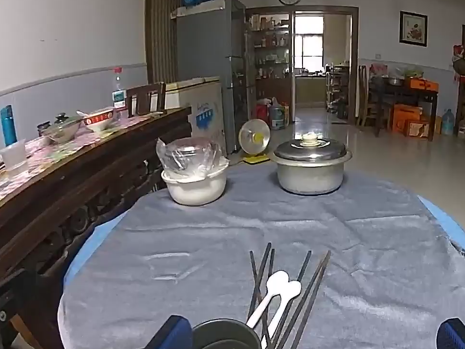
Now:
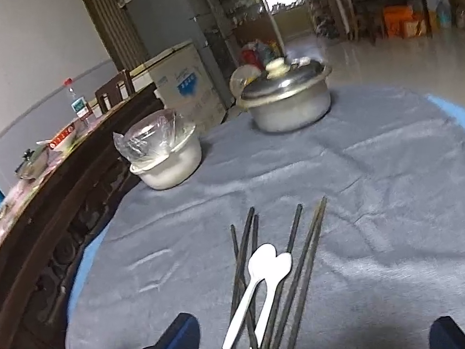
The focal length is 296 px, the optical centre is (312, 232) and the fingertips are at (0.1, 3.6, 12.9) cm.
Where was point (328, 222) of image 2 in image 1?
[330, 268]
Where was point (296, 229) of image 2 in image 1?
[305, 267]
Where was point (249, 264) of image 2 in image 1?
[267, 282]
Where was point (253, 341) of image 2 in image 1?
[266, 334]
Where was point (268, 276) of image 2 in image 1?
[282, 293]
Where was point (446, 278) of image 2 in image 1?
[410, 320]
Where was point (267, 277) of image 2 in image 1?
[281, 294]
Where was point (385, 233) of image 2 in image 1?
[372, 284]
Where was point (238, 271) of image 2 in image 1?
[257, 285]
